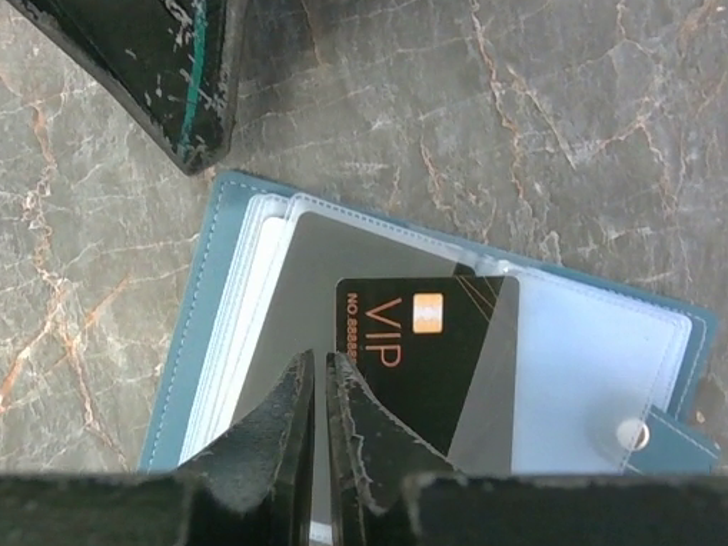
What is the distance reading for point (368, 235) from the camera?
0.580 ft

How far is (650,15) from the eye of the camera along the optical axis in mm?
191

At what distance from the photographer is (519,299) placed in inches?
7.28

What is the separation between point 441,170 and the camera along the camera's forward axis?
18.9cm

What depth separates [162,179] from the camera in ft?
0.596

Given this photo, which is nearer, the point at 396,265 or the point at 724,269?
the point at 396,265

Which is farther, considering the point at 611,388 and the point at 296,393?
the point at 611,388

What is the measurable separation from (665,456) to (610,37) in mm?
125

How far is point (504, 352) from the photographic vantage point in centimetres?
18.3

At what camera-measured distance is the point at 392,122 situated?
0.186 metres

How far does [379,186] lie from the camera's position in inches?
7.39

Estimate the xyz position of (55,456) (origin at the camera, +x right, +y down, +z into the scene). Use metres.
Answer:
(-0.096, 0.057, 0.185)

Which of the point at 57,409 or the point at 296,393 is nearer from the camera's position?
the point at 296,393

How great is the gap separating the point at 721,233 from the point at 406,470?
164 mm

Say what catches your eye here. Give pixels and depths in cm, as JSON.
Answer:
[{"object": "grey card", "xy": [353, 253], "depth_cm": 17.6}, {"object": "black VIP card", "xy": [424, 358], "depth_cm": 17.8}]

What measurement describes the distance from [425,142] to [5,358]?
0.471 ft

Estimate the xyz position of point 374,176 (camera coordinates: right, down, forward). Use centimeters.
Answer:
(0.3, -2.9, 18.7)

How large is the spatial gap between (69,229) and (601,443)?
0.173 m
